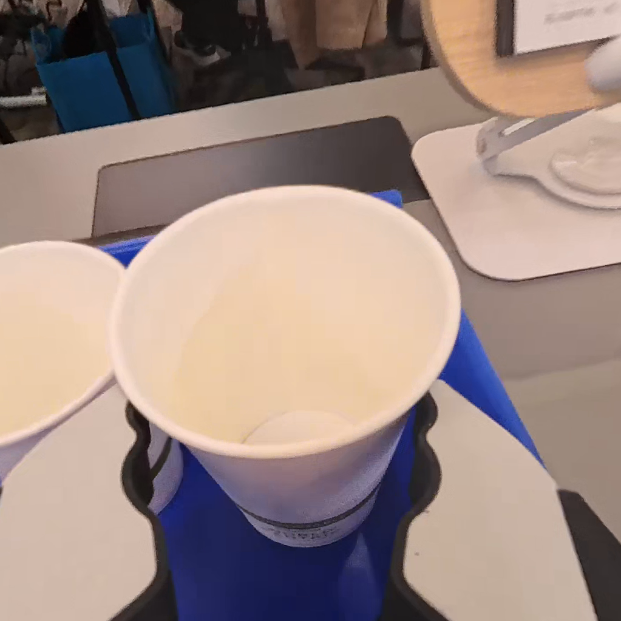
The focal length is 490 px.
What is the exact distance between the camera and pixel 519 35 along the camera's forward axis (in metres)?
0.21

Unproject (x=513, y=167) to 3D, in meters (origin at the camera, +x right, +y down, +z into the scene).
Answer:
(0.141, -0.092, 0.384)

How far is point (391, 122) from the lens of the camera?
1.494 ft

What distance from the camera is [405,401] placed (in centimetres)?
10.3

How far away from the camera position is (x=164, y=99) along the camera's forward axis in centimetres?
193.1

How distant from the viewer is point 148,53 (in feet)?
6.02

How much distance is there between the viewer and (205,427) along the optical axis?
0.15 metres

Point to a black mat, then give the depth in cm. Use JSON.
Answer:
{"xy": [255, 151], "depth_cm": 44.3}

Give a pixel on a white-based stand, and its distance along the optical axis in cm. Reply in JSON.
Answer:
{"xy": [615, 201], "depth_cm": 35.2}

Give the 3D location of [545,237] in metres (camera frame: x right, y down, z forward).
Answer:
(0.149, -0.039, 0.339)

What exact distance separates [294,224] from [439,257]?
48mm

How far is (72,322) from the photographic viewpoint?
177 millimetres

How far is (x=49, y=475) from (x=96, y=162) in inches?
16.43

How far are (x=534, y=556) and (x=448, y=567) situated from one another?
0.046 ft

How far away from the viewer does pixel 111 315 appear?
0.13 meters
